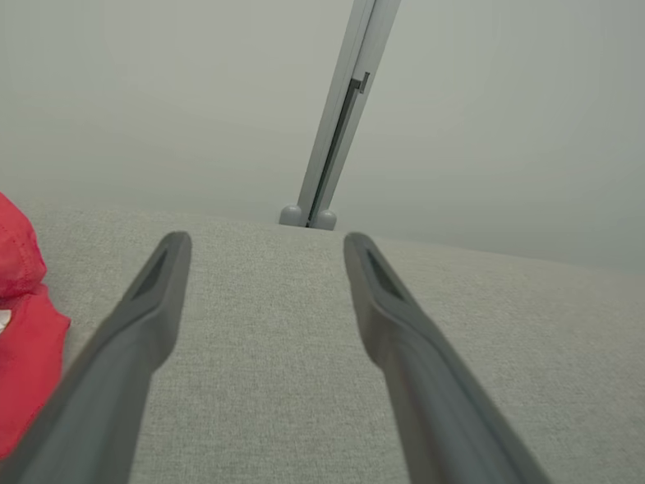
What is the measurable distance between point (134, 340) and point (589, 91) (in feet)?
2.886

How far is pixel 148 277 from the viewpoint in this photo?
3.37 inches

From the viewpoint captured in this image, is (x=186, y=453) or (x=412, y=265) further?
(x=412, y=265)

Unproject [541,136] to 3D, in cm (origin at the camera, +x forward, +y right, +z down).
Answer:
(76.9, 40.0, -19.5)

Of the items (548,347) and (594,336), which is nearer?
(548,347)

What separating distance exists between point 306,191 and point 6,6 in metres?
0.549

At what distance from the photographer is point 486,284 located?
452 millimetres

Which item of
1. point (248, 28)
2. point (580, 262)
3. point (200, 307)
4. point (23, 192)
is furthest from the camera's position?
point (580, 262)

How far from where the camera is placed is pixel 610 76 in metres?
0.723

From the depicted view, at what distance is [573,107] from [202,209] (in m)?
0.696

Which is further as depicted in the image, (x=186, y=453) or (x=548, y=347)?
(x=548, y=347)

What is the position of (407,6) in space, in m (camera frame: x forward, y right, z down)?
(0.604, 0.129, -0.359)

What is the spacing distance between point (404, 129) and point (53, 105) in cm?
58.9

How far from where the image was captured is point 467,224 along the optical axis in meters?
0.861

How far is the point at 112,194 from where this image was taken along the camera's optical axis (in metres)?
0.683

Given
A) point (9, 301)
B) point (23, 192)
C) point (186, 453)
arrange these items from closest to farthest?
point (186, 453), point (9, 301), point (23, 192)

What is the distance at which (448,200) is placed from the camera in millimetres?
820

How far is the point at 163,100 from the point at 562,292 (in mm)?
615

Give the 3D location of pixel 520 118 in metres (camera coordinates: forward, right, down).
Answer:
(0.742, 0.352, -0.221)

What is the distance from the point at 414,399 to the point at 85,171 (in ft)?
2.432

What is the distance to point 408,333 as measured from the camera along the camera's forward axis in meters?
0.078

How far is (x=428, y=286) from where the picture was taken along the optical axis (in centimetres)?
41.6

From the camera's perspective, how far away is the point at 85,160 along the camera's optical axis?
64.5cm
